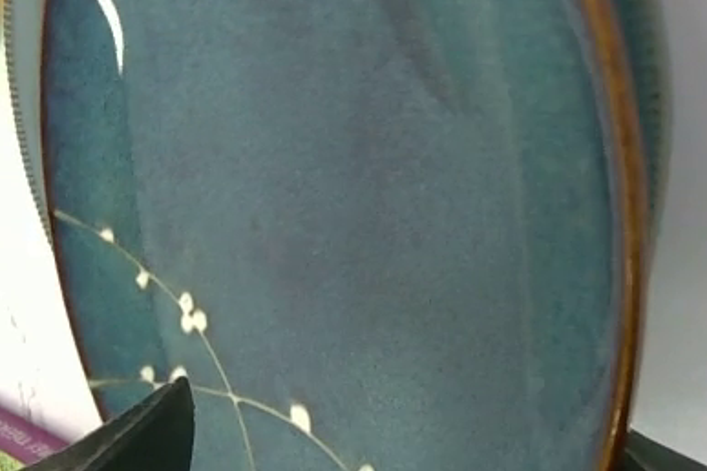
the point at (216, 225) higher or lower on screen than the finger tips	higher
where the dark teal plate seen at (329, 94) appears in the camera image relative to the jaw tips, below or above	above
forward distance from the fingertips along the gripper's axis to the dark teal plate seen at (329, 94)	6.8 centimeters
